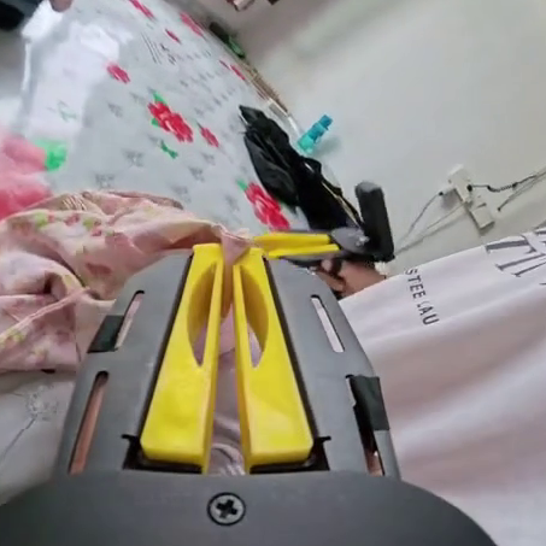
Query: Tell me the distance between the camera and the spot at pixel <127, 6>. Tell me briefly.
Result: It's roughly 0.92 m from the lens.
Query: Estimate the camera's range to the spot at pixel <340, 442>. Tell me briefly.
Result: Roughly 0.07 m from the viewpoint.
Query: More than 1 m between the camera and the spot at pixel <293, 51>? Answer yes or no.
Result: yes
Query: Report the depth value at the spot at pixel <238, 94>. Tell me briefly.
Result: Roughly 1.41 m from the viewpoint.
Query: I'm wondering how far the spot at pixel <321, 212> is from the spot at pixel <127, 6>. Tell me briefly.
Result: My estimate is 1.07 m.
